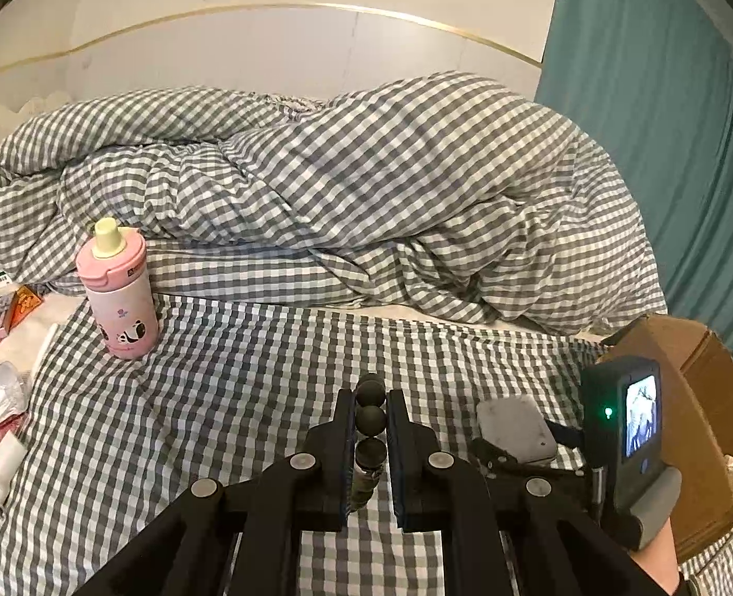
Q: How far does pixel (x=351, y=239) lie from the point of view of this shot?
A: approx. 0.382 m
Q: How far does pixel (x=558, y=373) lie from the point of view of this shot?
A: approx. 0.380 m
Q: How far does pixel (x=290, y=253) lie from the point of view of this shot?
A: approx. 0.389 m
Q: How far does pixel (x=279, y=367) lie from the point of view of this shot?
A: approx. 0.334 m
Q: How far does pixel (x=158, y=206) lie from the point of view of this shot?
A: approx. 0.326 m
Q: How far does pixel (x=418, y=590) lie from the point of view of this shot?
A: approx. 0.169 m
